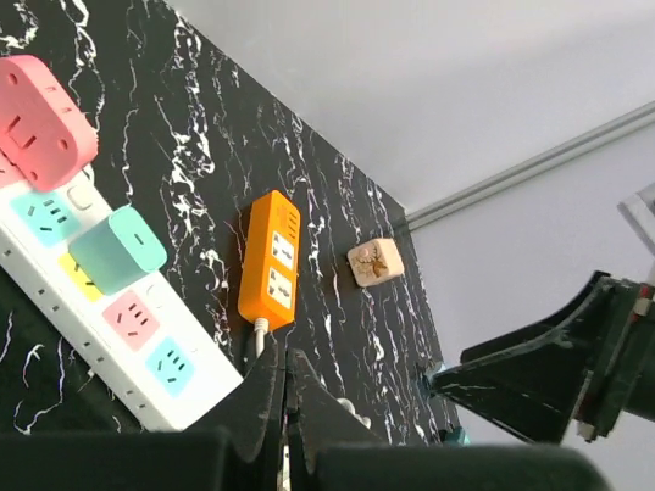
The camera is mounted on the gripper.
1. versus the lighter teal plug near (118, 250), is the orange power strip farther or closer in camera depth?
farther
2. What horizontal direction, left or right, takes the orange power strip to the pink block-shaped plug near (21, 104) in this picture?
left
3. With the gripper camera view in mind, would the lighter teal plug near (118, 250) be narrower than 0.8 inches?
no
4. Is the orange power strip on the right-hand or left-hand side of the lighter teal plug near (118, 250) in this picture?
right
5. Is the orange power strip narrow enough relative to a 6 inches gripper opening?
yes
